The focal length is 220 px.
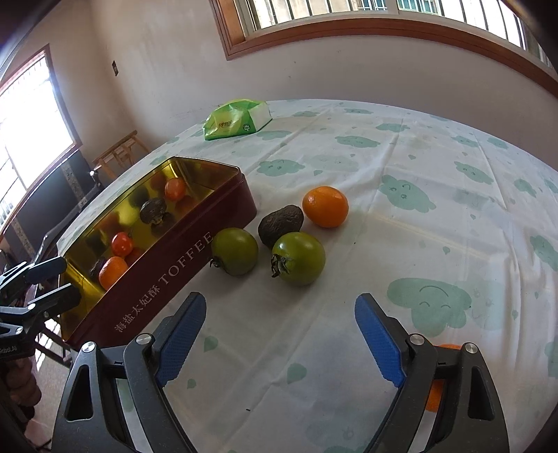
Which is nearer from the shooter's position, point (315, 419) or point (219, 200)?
point (315, 419)

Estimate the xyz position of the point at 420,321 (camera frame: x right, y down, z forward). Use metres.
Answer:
(0.093, 0.056, 0.111)

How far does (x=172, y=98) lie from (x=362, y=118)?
4.908 feet

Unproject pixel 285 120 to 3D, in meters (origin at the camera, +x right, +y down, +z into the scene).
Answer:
(0.011, -0.254, 0.422)

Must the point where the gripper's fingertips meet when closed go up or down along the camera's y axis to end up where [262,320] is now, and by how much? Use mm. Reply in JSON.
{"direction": "down", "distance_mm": 21}

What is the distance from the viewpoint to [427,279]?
12.9 cm

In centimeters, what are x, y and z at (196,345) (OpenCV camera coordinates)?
(-6.1, 8.0, 13.3)

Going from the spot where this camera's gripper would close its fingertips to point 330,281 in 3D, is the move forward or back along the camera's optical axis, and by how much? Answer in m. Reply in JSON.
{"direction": "forward", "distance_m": 0.020}

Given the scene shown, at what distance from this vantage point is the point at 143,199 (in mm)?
267

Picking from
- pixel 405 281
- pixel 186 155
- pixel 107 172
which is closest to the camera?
pixel 405 281

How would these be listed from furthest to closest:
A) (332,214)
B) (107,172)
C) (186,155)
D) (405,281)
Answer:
(107,172)
(186,155)
(332,214)
(405,281)

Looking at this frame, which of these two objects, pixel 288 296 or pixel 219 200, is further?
pixel 219 200

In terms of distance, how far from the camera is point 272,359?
118 millimetres

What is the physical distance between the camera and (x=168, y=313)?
15.6 cm

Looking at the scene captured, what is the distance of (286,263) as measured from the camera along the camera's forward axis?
0.445 ft

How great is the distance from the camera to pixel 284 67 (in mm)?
679

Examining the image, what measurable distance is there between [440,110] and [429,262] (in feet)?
2.18

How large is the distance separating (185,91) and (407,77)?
1.30 meters

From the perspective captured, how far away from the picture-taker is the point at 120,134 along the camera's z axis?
195.5 centimetres

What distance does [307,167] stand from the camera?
26.1cm

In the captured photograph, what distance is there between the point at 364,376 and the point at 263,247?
129mm

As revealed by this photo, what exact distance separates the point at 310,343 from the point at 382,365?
2.23 inches

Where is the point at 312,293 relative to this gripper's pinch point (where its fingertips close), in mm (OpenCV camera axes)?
(22, 4, 17)

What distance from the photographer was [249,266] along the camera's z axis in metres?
0.16

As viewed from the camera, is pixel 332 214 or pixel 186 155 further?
pixel 186 155

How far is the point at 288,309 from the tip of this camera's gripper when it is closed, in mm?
19

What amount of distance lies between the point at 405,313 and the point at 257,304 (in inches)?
4.09
